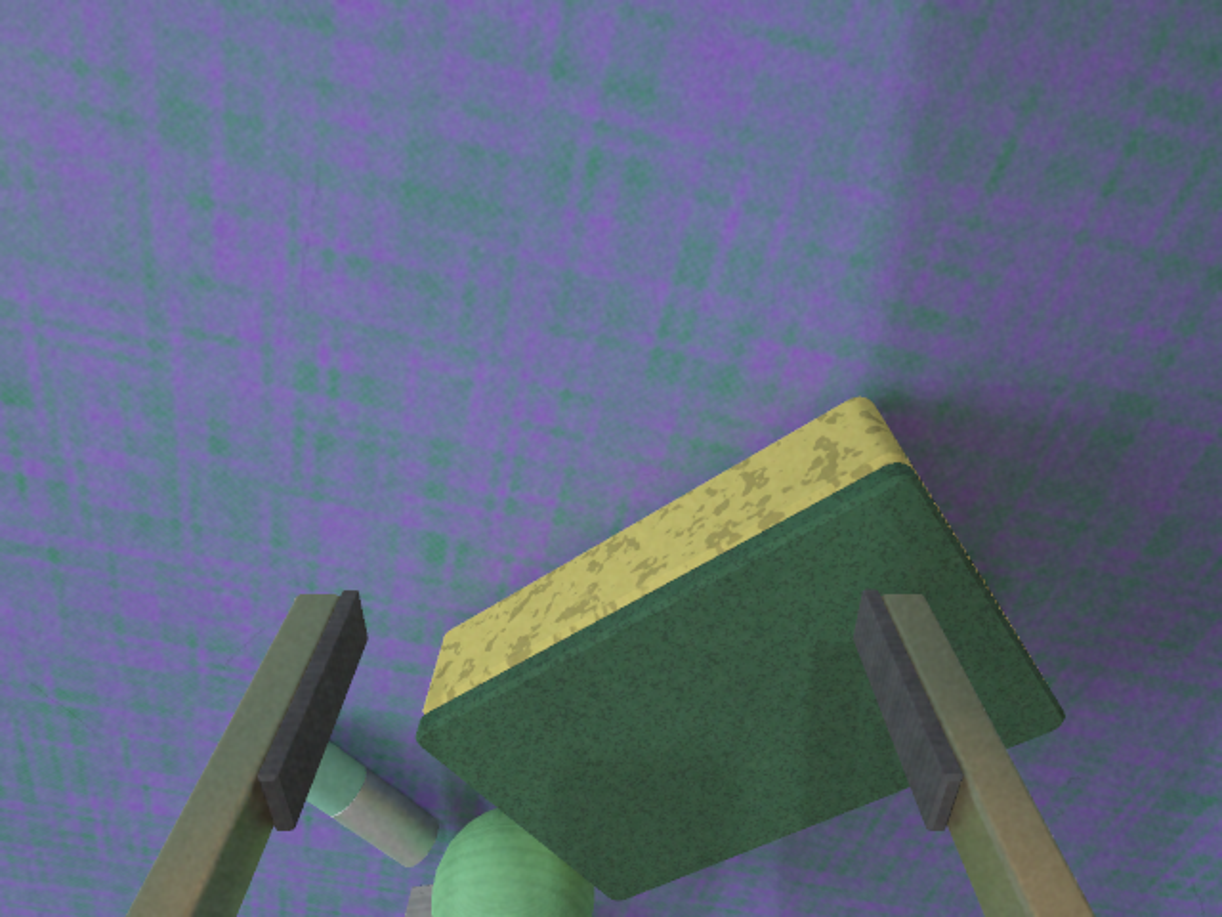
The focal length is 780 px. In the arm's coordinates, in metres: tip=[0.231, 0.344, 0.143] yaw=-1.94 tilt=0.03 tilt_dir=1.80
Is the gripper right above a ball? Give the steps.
Ball: at (506, 875)
Spot straight below the gripper: (616, 432)
Gap right in the picture ≈ -0.027 m
Gap up in the picture ≈ -0.108 m
Picture right, in the arm's axes = (cos(yaw), sin(yaw)) = (cos(-1.94), sin(-1.94)) = (-0.361, -0.933)
Picture up, in the arm's axes = (-sin(yaw), cos(yaw)) = (0.933, -0.361)
Move = gap right · picture right + gap up · picture up = -0.027 · (-0.361, -0.933) + (-0.108) · (0.933, -0.361) = (-0.091, 0.064) m
New position = tip + move = (0.231, 0.344) + (-0.091, 0.064) = (0.140, 0.408) m
Length of the move = √((-0.091)² + 0.064²) = 0.111 m
Lined up (within 0.02 m)? 0.111 ≥ 0.02, so no
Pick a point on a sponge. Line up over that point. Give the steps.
Sponge: at (718, 663)
Spot straight below the gripper: (616, 432)
Gap right in the picture ≈ 0.020 m
Gap up in the picture ≈ -0.033 m
Picture right, in the arm's axes = (cos(yaw), sin(yaw)) = (cos(-1.94), sin(-1.94)) = (-0.361, -0.933)
Picture up, in the arm's axes = (-sin(yaw), cos(yaw)) = (0.933, -0.361)
Move = gap right · picture right + gap up · picture up = 0.020 · (-0.361, -0.933) + (-0.033) · (0.933, -0.361) = (-0.038, -0.007) m
New position = tip + move = (0.231, 0.344) + (-0.038, -0.007) = (0.193, 0.337) m
Length of the move = √((-0.038)² + (-0.007)²) = 0.039 m
Already lined up (within 0.02 m)? 0.039 ≥ 0.02, so no
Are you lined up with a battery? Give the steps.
Battery: at (373, 809)
Spot straight below the gripper: (616, 432)
Gap right in the picture ≈ -0.064 m
Gap up in the picture ≈ -0.108 m
Picture right, in the arm's axes = (cos(yaw), sin(yaw)) = (cos(-1.94), sin(-1.94)) = (-0.361, -0.933)
Picture up, in the arm's axes = (-sin(yaw), cos(yaw)) = (0.933, -0.361)
Move = gap right · picture right + gap up · picture up = -0.064 · (-0.361, -0.933) + (-0.108) · (0.933, -0.361) = (-0.078, 0.099) m
New position = tip + move = (0.231, 0.344) + (-0.078, 0.099) = (0.153, 0.443) m
Length of the move = √((-0.078)² + 0.099²) = 0.126 m
Lined up (within 0.02 m)? 0.126 ≥ 0.02, so no
